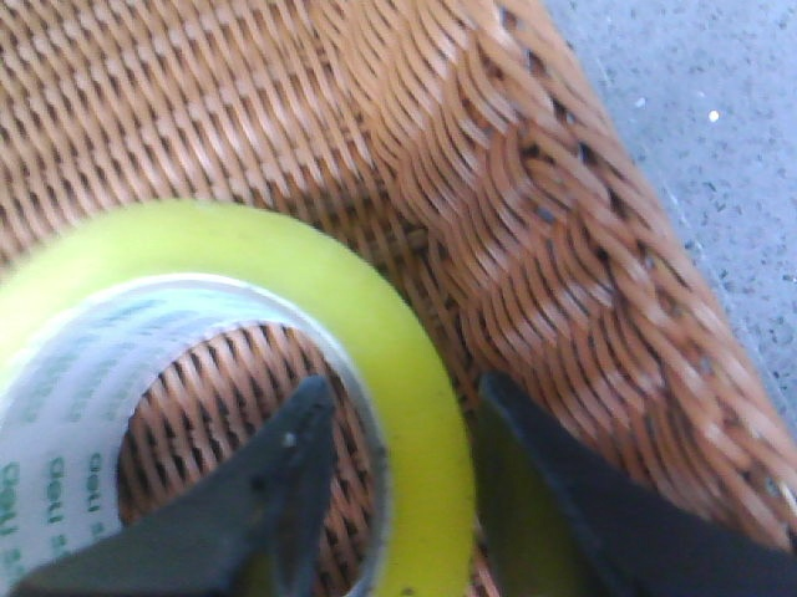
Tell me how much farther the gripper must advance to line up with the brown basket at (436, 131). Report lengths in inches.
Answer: 2.3
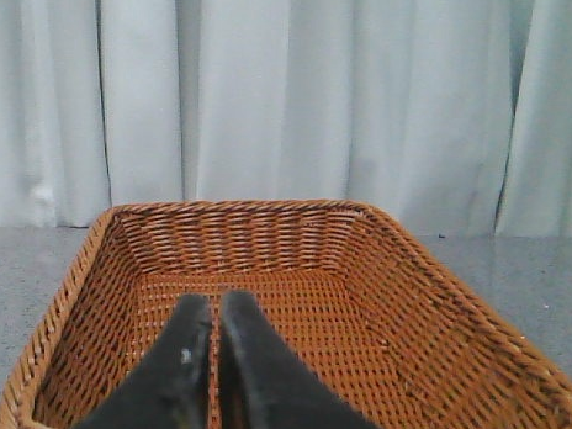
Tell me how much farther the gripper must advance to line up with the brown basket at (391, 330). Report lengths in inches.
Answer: 9.6
